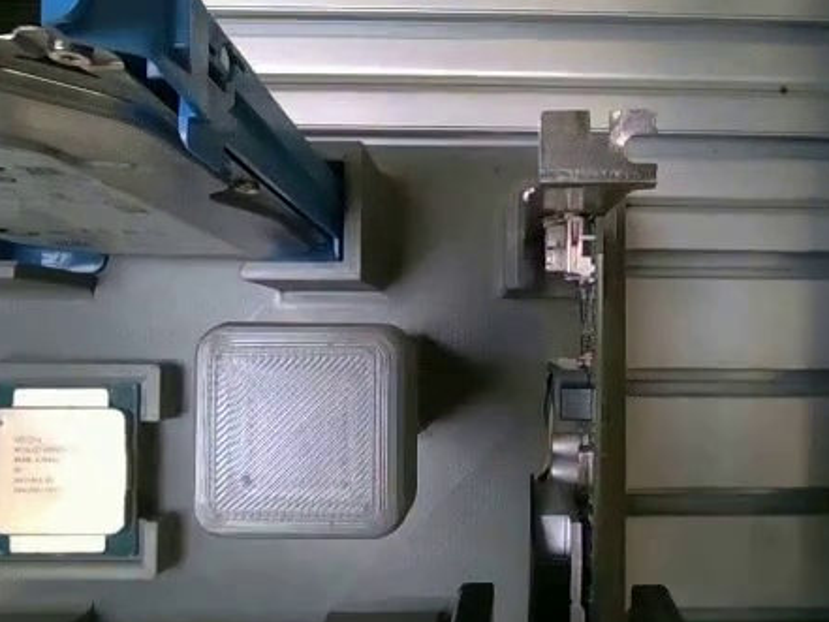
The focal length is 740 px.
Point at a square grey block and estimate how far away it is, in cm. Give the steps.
Position in the image: (303, 427)
Opposite edges: (306, 326), (306, 538)
Size in pixels = 538 - 326 = 212 px
True size ≈ 2.8 cm
Depth = focal length · true size / size in pixels = 740 · 2.8 / 212 = 9.8 cm
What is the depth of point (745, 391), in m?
0.25
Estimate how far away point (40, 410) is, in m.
0.22
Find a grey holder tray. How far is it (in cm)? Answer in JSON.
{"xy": [450, 218], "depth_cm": 24.1}
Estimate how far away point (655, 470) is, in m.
0.24
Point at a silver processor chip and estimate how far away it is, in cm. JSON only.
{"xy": [62, 468], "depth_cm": 21.9}
